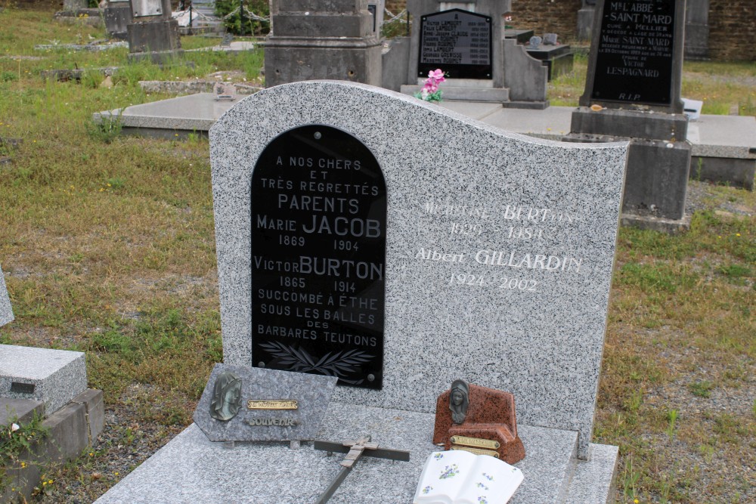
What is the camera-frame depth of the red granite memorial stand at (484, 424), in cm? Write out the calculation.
Edge pixels: (434, 427), (524, 447)
Actual size parallel to the image plane ≈ 29.7 cm
Size in pixels = √((524 - 434)² + (447 - 427)²) = 92 px
Focal length ≈ 800 px
Depth = focal length × actual size / size in pixels = 800 × 29.7 / 92 = 258.3 cm
